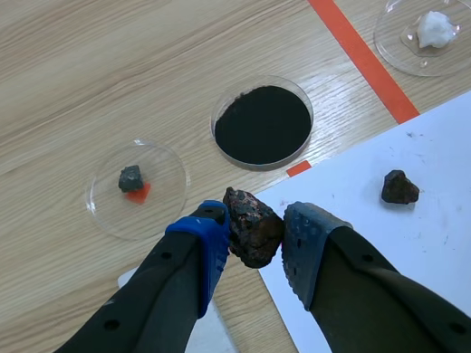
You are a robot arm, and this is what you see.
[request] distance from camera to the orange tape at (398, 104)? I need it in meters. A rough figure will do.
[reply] 0.30 m
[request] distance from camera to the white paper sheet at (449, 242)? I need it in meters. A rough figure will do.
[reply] 0.26 m
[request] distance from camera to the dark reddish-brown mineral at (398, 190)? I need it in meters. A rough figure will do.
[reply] 0.26 m
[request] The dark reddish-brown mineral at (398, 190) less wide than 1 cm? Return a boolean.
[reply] False
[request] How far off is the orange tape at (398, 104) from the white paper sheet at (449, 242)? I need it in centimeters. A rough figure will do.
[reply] 12 cm
